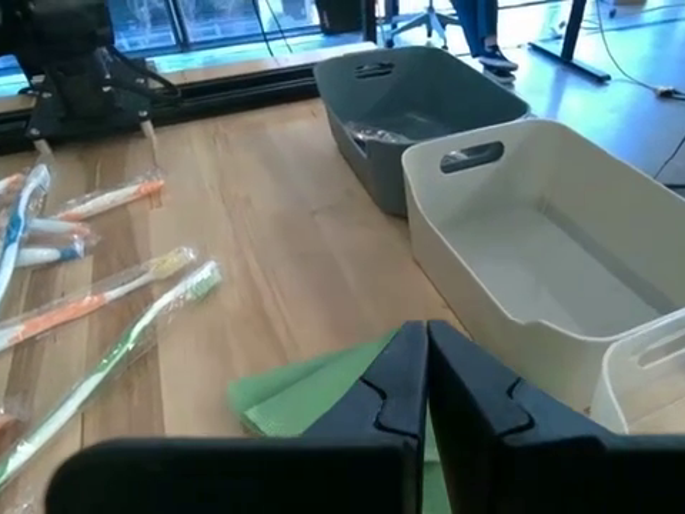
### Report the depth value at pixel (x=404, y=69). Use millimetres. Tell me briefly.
The camera is separated from pixel (x=404, y=69) by 503 mm.

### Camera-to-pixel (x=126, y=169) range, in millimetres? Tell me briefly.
Looking through the camera, pixel (x=126, y=169) is about 492 mm away.

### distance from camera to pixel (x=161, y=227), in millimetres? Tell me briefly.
Pixel (x=161, y=227) appears at a camera distance of 413 mm.

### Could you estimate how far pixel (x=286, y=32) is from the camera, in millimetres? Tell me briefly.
Pixel (x=286, y=32) appears at a camera distance of 3465 mm.

